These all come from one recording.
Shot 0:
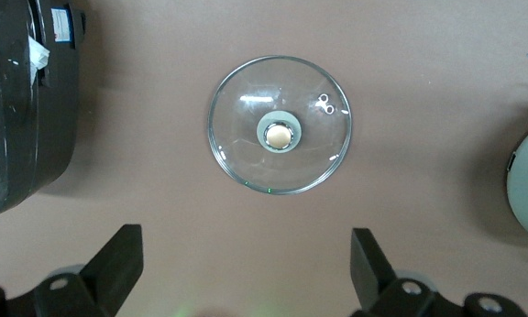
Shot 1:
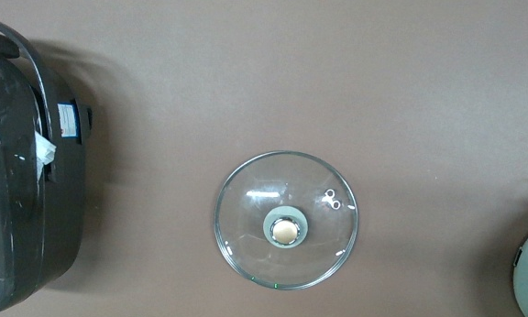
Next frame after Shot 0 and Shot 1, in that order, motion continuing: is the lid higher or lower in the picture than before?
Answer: lower
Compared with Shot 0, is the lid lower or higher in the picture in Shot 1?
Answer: lower
